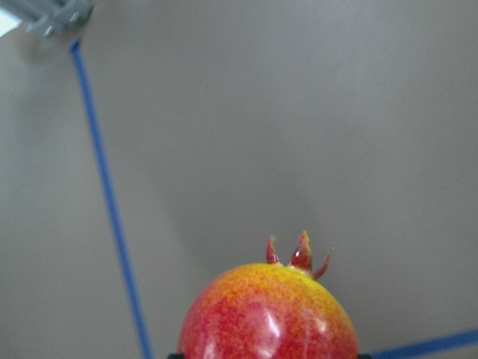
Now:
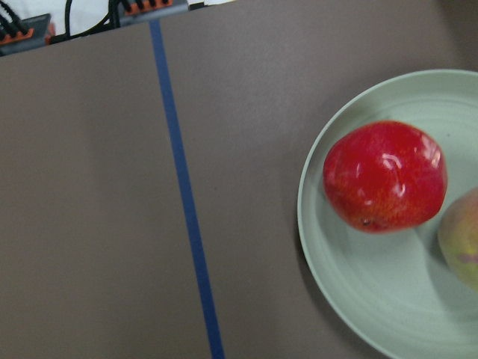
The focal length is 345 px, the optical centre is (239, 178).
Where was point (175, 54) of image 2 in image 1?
out of view
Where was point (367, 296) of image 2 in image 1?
out of view
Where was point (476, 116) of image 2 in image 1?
out of view
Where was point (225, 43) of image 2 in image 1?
out of view
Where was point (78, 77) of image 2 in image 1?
out of view
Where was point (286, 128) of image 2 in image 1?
out of view
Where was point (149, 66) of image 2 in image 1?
out of view
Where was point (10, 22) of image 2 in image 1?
out of view
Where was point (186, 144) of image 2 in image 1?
out of view
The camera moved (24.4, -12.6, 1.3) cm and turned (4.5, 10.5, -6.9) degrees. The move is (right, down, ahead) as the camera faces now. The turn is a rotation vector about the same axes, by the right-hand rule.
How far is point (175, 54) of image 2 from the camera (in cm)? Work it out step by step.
In image 1: out of view, so can't triangulate
Depth ~ 31.3 cm
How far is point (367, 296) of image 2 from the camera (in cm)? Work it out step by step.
In image 1: out of view, so can't triangulate
Depth ~ 26.1 cm
